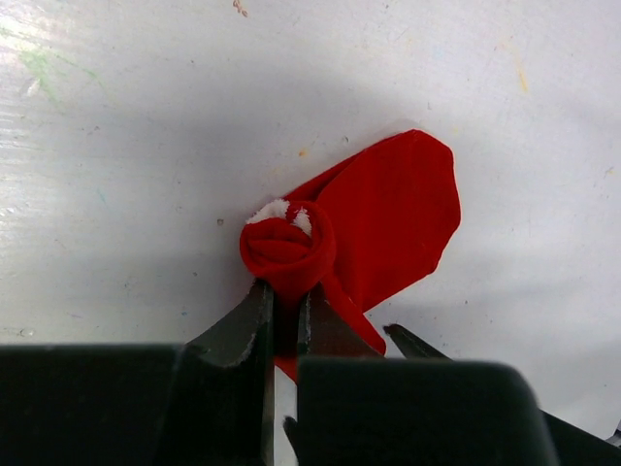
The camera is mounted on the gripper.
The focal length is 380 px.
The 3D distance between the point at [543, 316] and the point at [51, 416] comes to 36 cm.
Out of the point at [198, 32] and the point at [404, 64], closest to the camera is the point at [198, 32].
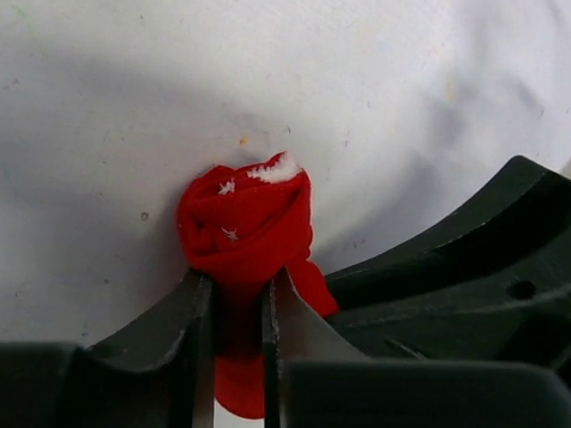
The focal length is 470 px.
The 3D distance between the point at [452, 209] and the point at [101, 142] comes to 23 cm.
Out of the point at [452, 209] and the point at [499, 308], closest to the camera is the point at [499, 308].
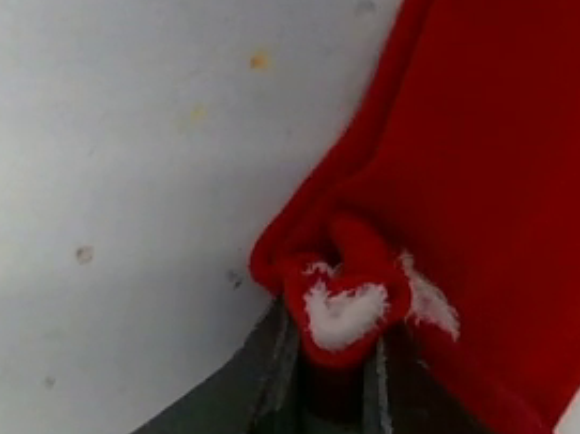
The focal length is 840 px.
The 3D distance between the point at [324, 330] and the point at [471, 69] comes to 6 cm.
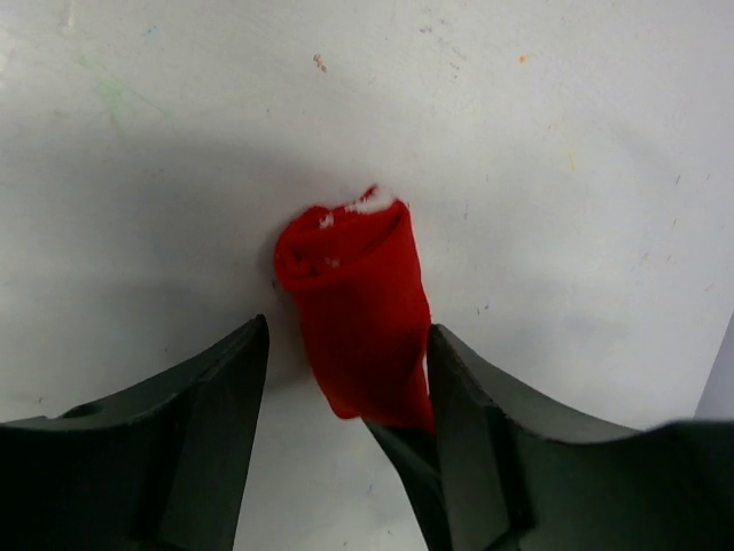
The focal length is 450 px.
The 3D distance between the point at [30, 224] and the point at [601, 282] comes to 31 cm.
